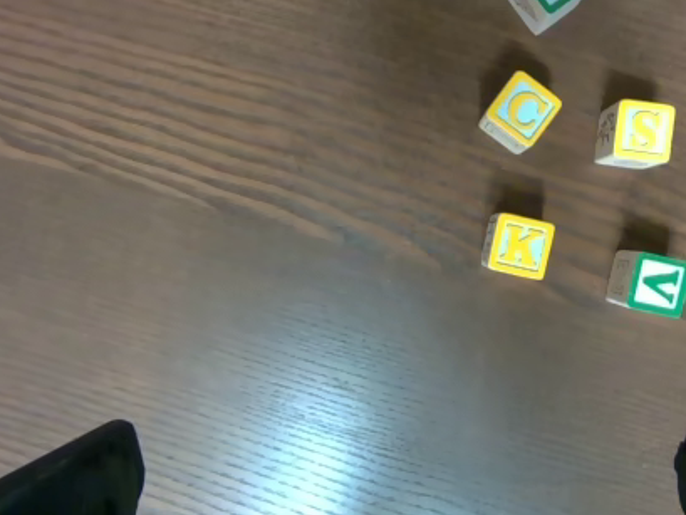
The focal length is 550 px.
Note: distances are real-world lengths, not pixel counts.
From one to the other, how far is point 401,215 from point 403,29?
106mm

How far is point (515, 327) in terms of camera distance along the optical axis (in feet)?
1.011

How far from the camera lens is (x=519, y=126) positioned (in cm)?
27.5

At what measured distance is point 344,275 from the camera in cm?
31.9

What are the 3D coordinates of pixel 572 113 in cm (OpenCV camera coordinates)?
(13.2, -8.3, 30.0)

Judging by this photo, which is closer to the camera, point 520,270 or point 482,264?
point 520,270

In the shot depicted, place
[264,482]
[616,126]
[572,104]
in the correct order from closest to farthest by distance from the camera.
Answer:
[616,126]
[572,104]
[264,482]

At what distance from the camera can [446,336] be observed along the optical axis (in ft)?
1.027

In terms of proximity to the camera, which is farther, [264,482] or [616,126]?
[264,482]

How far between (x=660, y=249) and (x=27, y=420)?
0.387 metres

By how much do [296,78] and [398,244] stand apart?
4.40 inches

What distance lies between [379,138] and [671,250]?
0.595 ft

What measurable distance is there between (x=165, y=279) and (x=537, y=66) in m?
0.248

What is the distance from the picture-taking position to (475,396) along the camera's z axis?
31.3cm

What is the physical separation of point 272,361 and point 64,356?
0.124 metres

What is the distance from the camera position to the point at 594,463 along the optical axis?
12.04 inches

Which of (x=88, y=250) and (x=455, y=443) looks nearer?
(x=455, y=443)

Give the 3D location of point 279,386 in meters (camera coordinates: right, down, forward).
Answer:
(-0.036, 0.076, 0.326)

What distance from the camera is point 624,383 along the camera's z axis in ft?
0.991

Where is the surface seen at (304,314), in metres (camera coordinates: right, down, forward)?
(-0.021, 0.033, 0.322)

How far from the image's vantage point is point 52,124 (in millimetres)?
335

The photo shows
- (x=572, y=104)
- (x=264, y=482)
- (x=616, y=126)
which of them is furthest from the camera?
(x=264, y=482)

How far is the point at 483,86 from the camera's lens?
0.305 m
